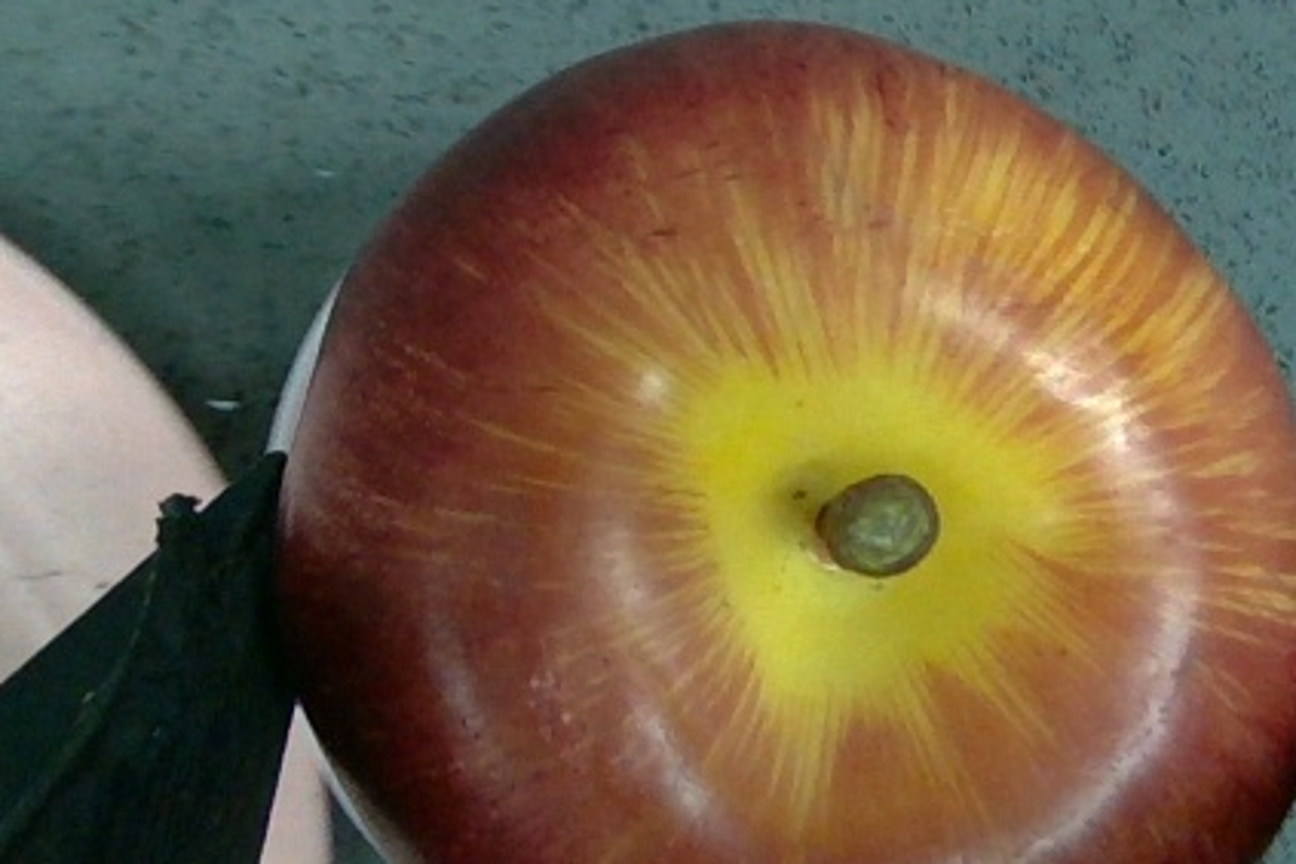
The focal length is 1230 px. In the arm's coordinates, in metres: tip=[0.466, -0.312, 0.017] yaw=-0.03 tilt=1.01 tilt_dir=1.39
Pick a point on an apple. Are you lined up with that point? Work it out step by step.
Apple: pixel (807, 580)
Spot straight below the gripper: (784, 506)
Gap right in the picture ≈ -0.008 m
Gap up in the picture ≈ -0.012 m
Picture right, in the arm's axes = (cos(yaw), sin(yaw)) = (cos(-0.03), sin(-0.03)) = (1.000, -0.030)
Picture up, in the arm's axes = (-sin(yaw), cos(yaw)) = (0.030, 1.000)
Move = gap right × picture right + gap up × picture up = -0.008 × (1.000, -0.030) + (-0.012) × (0.030, 1.000) = (-0.008, -0.012) m
Target = tip + move = (0.466, -0.312) + (-0.008, -0.012) = (0.458, -0.324) m
Distance to move = √((-0.008)² + (-0.012)²) = 0.014 m
Lined up (within 0.02 m)? 0.014 < 0.02, so yes
